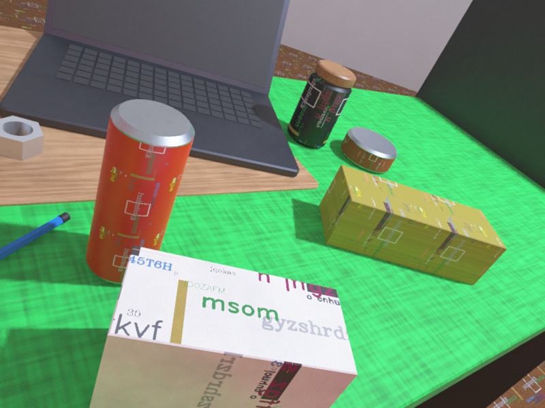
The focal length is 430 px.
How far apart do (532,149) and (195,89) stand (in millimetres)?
733

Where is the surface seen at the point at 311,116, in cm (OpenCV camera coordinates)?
(5.5, -12.4, 61.3)

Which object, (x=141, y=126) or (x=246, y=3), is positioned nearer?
(x=141, y=126)

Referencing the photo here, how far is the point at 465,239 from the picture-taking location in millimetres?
470

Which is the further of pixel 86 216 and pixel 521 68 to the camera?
pixel 521 68

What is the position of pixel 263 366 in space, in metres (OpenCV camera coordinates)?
(-0.005, 0.086, 0.230)

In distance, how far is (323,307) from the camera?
10.73 inches

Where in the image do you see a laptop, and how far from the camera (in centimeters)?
(165, 66), 65.3 centimeters

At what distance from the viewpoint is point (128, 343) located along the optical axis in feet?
0.691

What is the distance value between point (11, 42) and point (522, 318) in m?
0.717

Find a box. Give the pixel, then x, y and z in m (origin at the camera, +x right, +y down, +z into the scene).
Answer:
(408, 226), at (0.144, 0.024, 0.458)

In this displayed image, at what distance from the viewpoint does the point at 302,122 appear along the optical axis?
2.044ft

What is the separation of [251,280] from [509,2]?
988 millimetres

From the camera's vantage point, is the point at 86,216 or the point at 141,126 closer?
the point at 141,126

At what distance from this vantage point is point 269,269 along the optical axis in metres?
0.405

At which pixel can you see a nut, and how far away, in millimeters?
[20,143], 385 millimeters

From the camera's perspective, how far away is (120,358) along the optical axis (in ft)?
0.712

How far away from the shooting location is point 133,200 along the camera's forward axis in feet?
0.921

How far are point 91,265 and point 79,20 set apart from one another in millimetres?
433

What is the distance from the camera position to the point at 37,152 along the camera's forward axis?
0.408 metres
